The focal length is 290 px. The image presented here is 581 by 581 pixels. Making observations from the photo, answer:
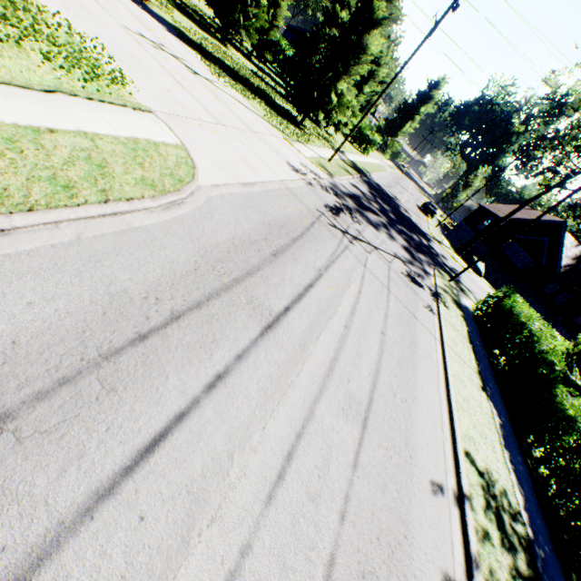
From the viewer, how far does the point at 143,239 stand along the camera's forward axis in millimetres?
5242

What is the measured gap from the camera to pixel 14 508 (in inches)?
95.2

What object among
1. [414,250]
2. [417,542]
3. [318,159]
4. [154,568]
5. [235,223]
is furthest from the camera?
[414,250]

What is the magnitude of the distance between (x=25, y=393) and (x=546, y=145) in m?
44.6

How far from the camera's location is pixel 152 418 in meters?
3.48

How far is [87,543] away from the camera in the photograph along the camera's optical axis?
2547 mm

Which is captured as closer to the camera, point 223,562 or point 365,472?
point 223,562

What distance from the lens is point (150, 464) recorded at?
318 centimetres

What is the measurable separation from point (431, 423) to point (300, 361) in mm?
4177

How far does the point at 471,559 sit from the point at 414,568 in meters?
1.56

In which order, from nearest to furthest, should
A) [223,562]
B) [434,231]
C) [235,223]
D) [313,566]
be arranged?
1. [223,562]
2. [313,566]
3. [235,223]
4. [434,231]

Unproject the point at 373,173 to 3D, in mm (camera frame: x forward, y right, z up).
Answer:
(33094, 9463, 13289)

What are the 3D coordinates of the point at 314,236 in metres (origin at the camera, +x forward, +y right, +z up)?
(10.28, 0.85, 1.91)

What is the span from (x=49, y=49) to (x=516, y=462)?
17.1m

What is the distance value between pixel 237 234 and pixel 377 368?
4.86 m

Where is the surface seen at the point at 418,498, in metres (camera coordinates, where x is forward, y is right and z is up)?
(5.37, 2.36, -3.85)

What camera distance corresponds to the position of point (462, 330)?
1418cm

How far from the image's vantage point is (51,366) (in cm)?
320

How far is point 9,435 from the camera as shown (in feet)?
8.76

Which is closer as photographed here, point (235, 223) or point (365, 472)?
point (365, 472)

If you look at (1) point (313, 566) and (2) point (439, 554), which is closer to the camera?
(1) point (313, 566)

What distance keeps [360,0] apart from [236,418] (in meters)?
25.5

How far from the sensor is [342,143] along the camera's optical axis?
19656mm
